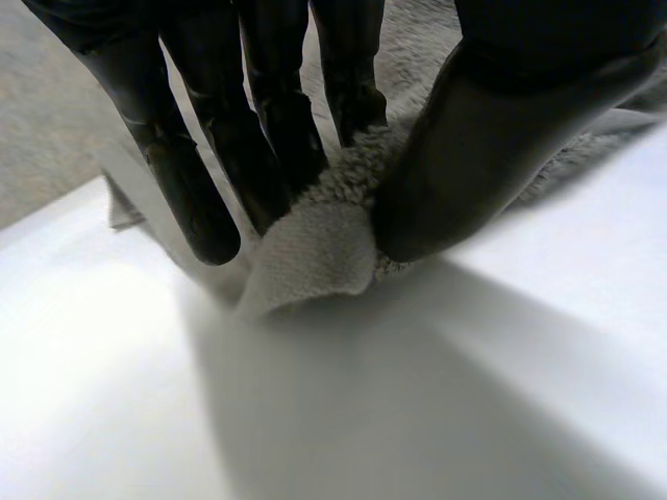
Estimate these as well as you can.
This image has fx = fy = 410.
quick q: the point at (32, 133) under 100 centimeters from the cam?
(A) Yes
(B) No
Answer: A
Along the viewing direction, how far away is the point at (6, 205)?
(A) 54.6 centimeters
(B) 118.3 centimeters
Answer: A
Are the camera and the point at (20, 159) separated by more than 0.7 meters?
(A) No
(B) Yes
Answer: A
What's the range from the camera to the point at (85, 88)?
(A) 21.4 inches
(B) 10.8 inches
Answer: A
